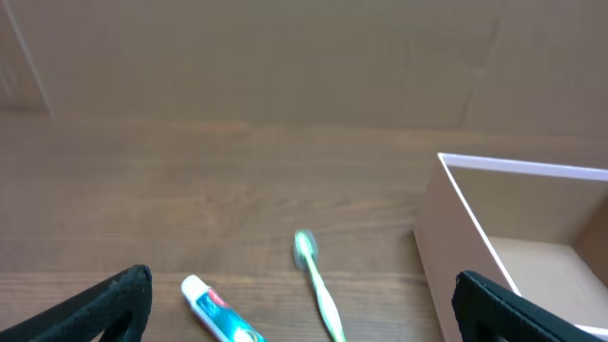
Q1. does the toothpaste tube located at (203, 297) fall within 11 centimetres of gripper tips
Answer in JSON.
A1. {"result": false}

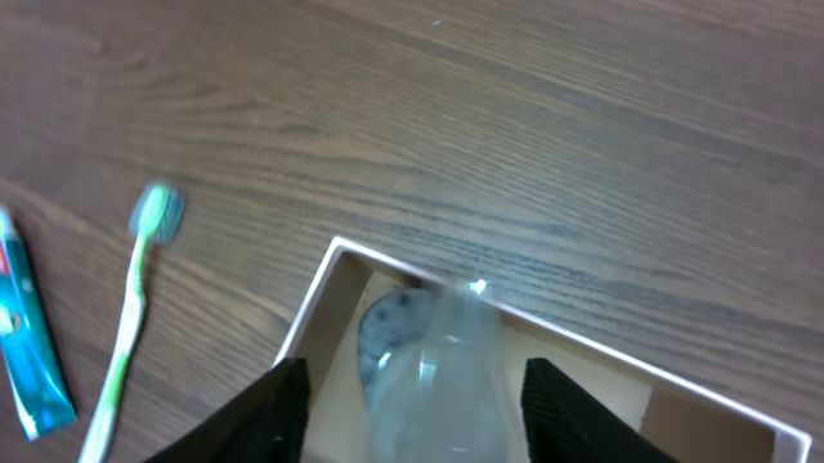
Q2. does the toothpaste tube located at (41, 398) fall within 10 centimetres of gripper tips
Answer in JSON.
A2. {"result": false}

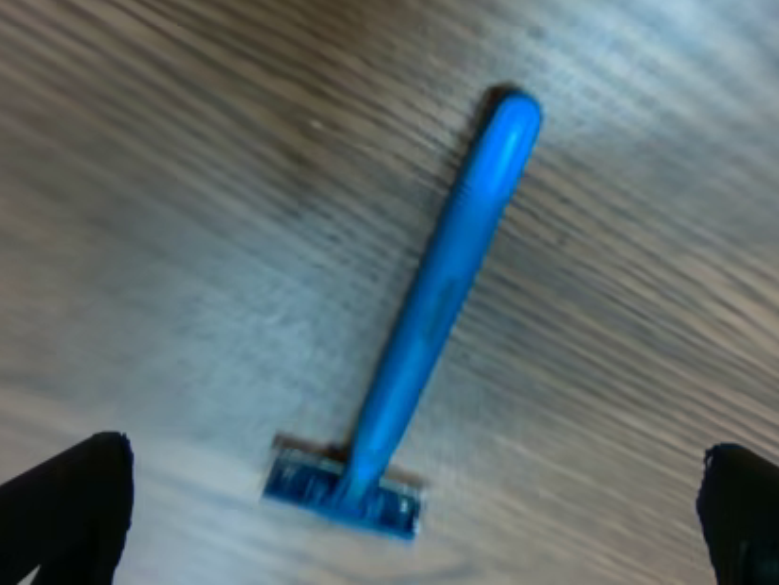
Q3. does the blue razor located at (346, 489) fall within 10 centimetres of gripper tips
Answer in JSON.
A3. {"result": true}

